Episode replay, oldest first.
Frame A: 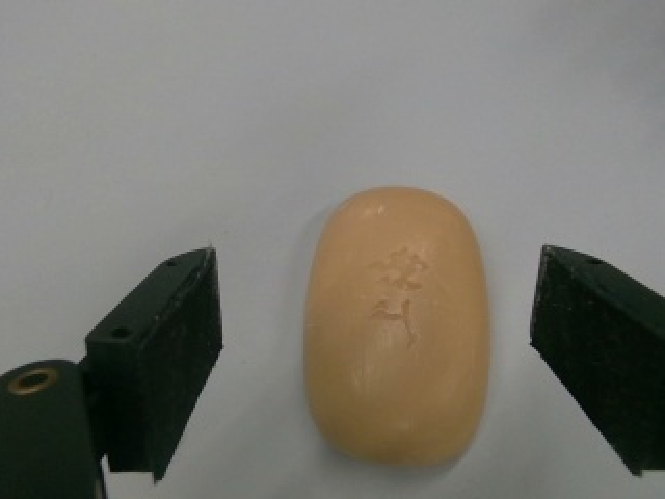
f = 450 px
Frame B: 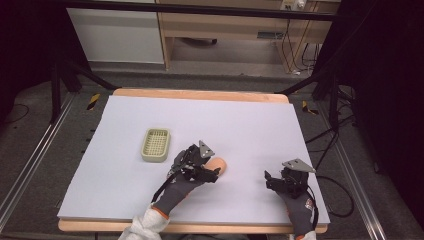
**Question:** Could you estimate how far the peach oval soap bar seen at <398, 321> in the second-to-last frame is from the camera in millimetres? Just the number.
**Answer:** 132

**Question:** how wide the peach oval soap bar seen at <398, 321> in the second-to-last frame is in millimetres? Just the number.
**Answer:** 56

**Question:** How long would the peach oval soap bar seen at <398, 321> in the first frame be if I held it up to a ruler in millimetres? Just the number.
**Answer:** 87

